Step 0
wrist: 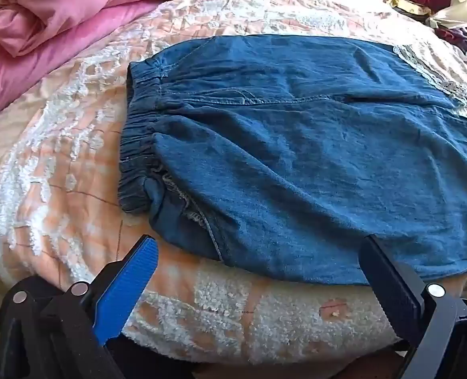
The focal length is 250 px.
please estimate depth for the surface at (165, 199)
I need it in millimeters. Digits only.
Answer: 181
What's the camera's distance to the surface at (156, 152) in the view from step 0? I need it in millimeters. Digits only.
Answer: 184
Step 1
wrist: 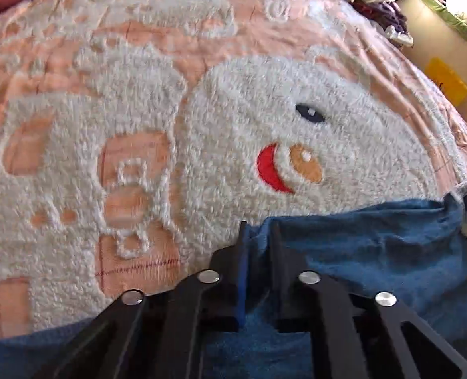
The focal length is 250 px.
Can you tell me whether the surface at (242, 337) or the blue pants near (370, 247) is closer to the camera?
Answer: surface at (242, 337)
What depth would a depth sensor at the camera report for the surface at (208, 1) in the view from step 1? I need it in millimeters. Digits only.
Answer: 287
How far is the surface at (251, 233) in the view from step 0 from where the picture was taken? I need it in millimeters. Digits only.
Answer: 165
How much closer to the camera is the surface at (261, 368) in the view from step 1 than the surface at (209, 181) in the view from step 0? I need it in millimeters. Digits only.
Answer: 79
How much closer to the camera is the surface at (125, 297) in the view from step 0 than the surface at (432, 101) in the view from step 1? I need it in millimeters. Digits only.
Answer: 204
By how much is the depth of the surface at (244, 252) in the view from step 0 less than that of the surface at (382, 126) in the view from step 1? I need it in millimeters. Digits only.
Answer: 59
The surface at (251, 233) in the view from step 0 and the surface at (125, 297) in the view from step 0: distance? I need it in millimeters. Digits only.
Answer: 101
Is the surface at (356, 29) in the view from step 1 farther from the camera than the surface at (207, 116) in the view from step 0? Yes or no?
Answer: Yes
